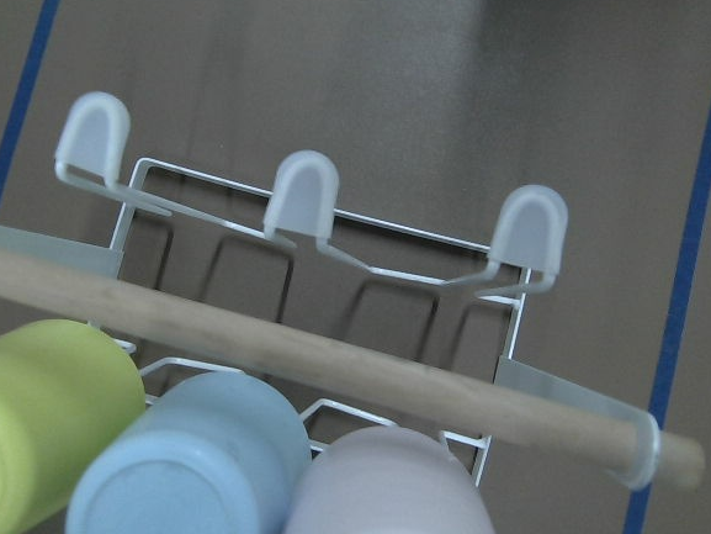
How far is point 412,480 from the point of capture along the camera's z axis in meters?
0.155

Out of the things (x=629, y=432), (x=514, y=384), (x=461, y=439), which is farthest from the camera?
(x=461, y=439)

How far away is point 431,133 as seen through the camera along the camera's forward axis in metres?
0.331

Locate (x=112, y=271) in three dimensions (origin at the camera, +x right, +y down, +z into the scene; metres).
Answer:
(-0.137, 0.003, 0.318)

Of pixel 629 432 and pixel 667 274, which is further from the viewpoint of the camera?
pixel 667 274

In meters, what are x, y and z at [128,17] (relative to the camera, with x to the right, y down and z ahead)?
(-0.137, -0.150, 0.340)

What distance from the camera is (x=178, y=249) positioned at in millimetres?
327

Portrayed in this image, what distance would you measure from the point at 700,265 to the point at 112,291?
31.0cm

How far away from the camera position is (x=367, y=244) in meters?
0.327

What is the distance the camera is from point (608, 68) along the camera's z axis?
33.2cm

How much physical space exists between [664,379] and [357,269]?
0.180 meters

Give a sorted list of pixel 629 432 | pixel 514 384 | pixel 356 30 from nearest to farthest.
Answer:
pixel 629 432
pixel 514 384
pixel 356 30

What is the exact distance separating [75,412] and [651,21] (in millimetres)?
358

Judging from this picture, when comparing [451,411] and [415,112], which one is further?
[415,112]

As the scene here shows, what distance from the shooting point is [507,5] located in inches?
13.24

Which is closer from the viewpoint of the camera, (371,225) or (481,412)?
(481,412)

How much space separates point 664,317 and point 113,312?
292mm

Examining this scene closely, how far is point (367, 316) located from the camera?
323 mm

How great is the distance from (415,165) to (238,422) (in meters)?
0.195

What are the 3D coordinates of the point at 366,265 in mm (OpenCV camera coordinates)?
(6, -1, 325)

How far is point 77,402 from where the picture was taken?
0.628 ft

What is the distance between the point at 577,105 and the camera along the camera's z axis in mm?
331

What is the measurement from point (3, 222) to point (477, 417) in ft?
1.014
